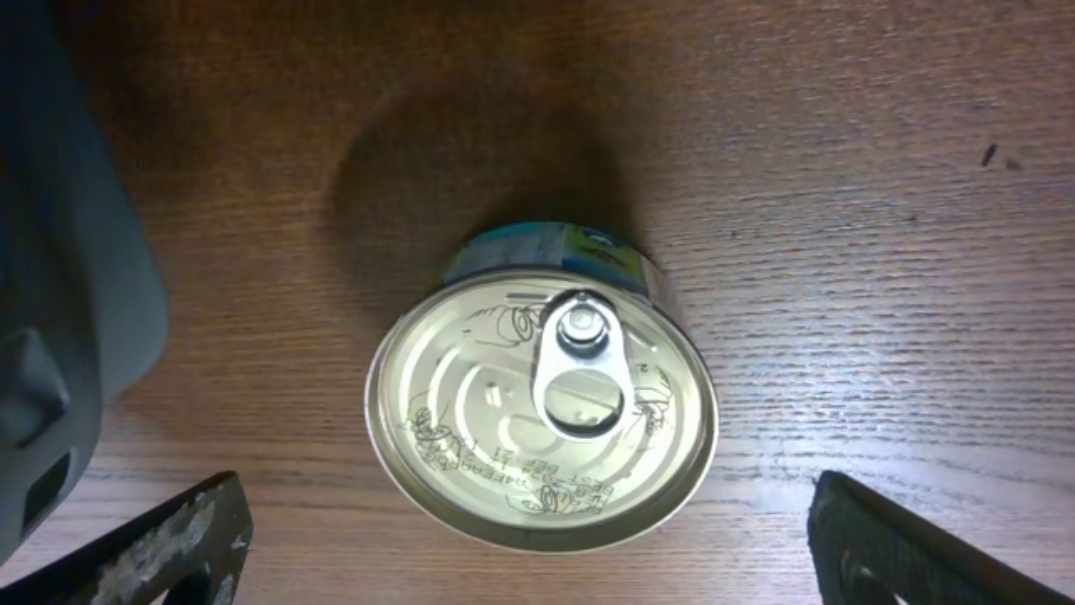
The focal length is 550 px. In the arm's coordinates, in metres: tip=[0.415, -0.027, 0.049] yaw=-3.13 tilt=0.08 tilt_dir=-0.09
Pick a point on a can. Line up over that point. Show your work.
Can: pixel (541, 412)
Where the gripper would land: (542, 411)
Error right in the picture: about -0.001 m
Error up in the picture: about 0.000 m
Picture right, in the arm's axes = (cos(yaw), sin(yaw)) = (cos(-3.13), sin(-3.13)) = (-1.000, -0.012)
Picture up, in the arm's axes = (-sin(yaw), cos(yaw)) = (0.012, -1.000)
Move = error right * picture right + error up * picture up = -0.001 * (-1.000, -0.012) + 0.000 * (0.012, -1.000) = (0.001, 0.000) m
Goal = tip + move = (0.415, -0.027) + (0.001, 0.000) = (0.416, -0.027) m
Length of the move = sqrt(0.001^2 + 0.000^2) = 0.001 m
Lined up already (within 0.02 m)? 0.001 < 0.02, so yes
